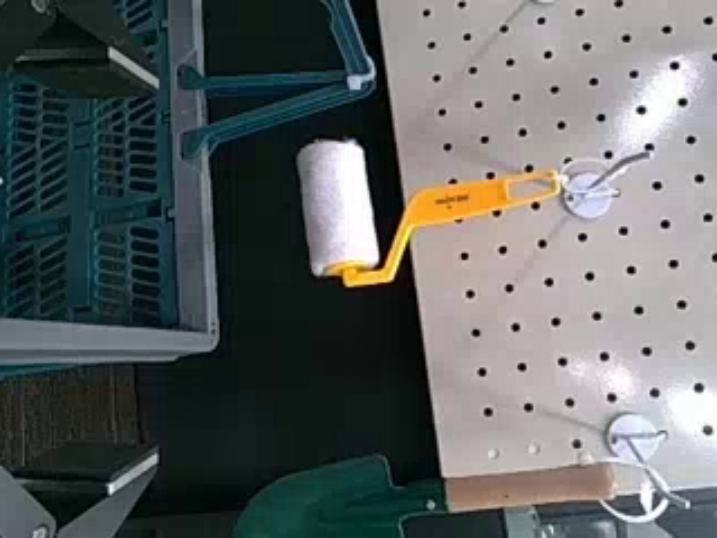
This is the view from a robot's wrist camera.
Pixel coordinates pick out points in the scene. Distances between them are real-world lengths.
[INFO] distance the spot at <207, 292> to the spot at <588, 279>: 10.3 inches
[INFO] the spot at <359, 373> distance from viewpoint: 15.3 inches
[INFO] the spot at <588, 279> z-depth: 13.5 inches
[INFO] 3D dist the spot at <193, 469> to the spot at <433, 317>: 9.4 inches
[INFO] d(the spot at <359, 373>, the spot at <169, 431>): 6.8 inches
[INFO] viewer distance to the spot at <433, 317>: 14.3 inches
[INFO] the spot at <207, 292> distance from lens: 11.4 inches
